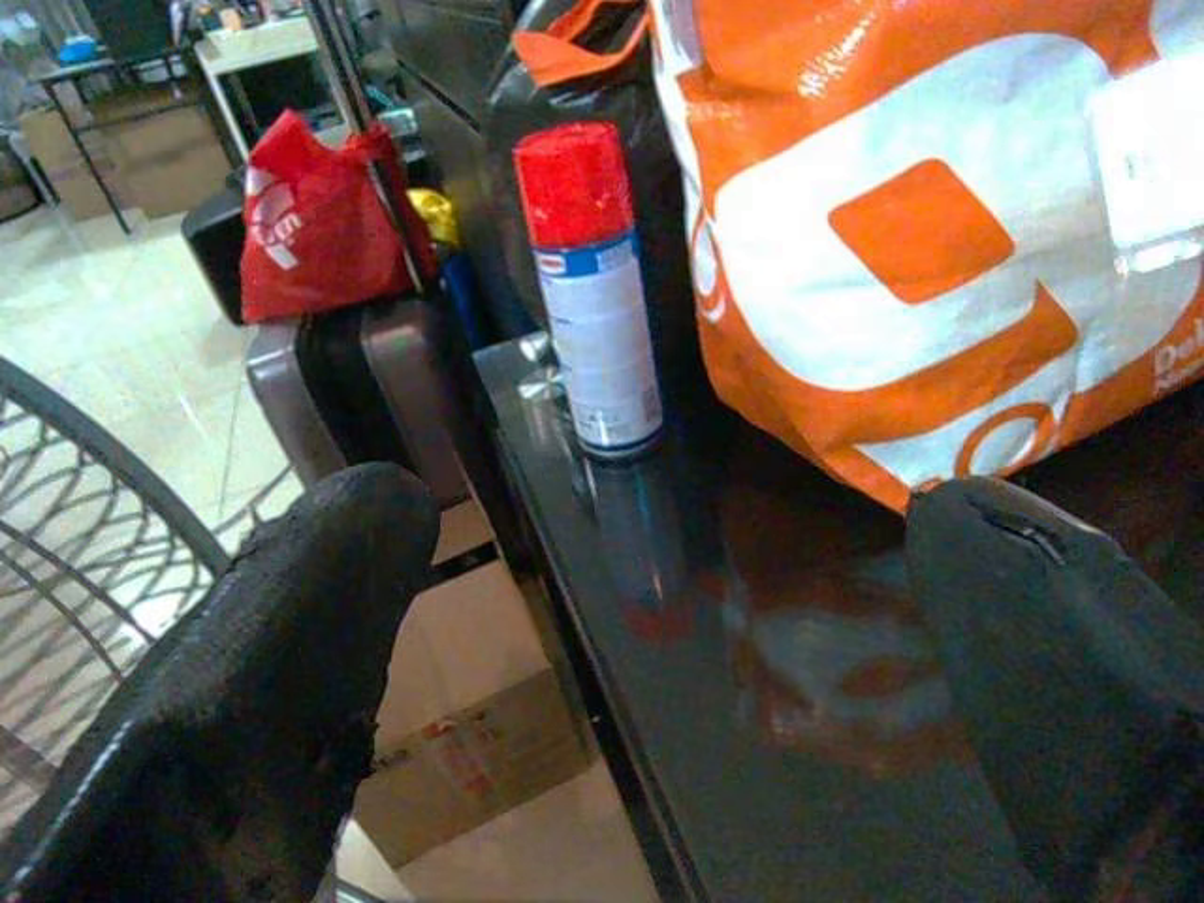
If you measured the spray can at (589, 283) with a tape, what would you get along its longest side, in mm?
201
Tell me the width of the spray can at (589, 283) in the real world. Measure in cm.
5.9
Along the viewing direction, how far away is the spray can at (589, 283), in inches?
17.0
